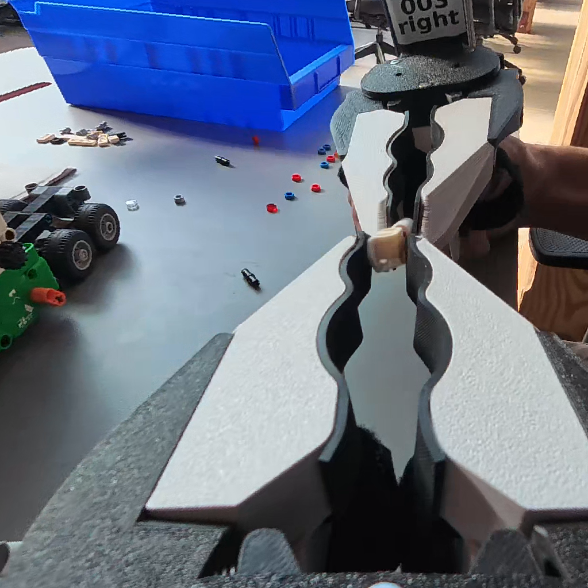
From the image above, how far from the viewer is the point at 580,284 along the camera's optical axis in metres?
0.83

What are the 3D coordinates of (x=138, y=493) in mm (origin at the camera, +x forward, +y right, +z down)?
(72, -21, 28)

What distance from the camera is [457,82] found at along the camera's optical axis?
207 millimetres

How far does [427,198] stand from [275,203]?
0.770 ft

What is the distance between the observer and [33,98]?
616 mm

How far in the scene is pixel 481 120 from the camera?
0.18 meters

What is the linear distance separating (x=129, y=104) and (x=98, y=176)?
0.16 metres

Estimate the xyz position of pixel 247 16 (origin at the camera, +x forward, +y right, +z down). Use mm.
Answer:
(626, -50, -361)

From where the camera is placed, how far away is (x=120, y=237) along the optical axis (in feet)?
1.18

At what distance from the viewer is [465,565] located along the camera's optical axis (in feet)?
0.50

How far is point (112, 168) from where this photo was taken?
0.45 metres

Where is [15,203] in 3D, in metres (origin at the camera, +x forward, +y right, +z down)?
(0.340, -0.168, -0.058)

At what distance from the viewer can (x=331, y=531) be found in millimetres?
172

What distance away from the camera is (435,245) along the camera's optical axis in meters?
0.15
